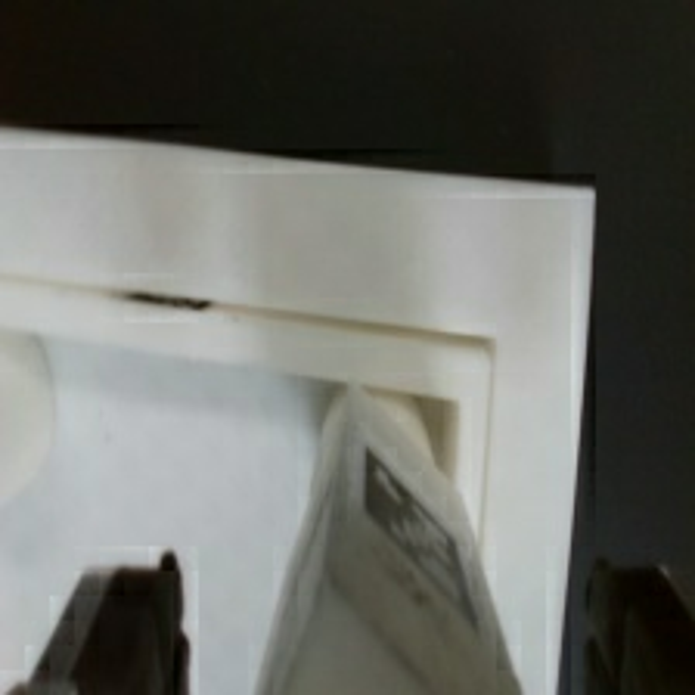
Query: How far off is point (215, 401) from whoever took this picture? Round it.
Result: Roughly 14 centimetres
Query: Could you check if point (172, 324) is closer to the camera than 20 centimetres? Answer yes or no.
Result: Yes
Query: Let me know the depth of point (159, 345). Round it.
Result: Roughly 12 centimetres
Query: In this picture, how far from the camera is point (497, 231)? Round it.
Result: Roughly 11 centimetres
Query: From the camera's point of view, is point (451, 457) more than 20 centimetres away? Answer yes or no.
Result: No
